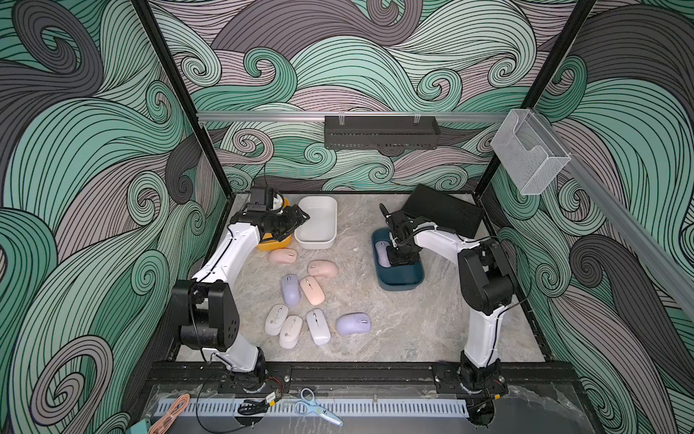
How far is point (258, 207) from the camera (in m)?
0.683
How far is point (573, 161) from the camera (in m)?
0.742
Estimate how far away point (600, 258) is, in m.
0.693
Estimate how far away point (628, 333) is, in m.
0.627
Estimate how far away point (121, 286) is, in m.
0.678
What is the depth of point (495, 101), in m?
0.948
